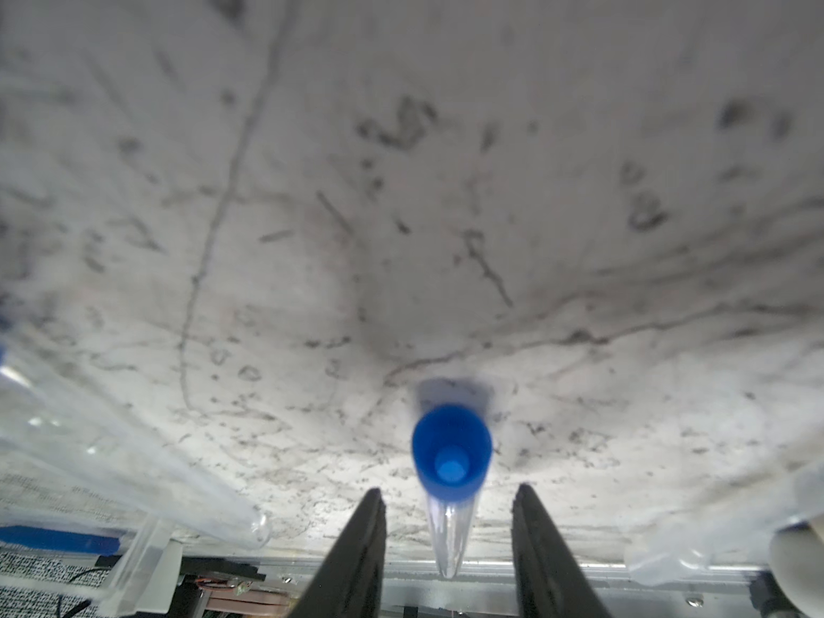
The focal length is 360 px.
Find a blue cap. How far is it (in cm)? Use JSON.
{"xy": [452, 444], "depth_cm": 7.4}
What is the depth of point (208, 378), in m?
0.07
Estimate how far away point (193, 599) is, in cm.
38.0
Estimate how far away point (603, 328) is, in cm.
5.3
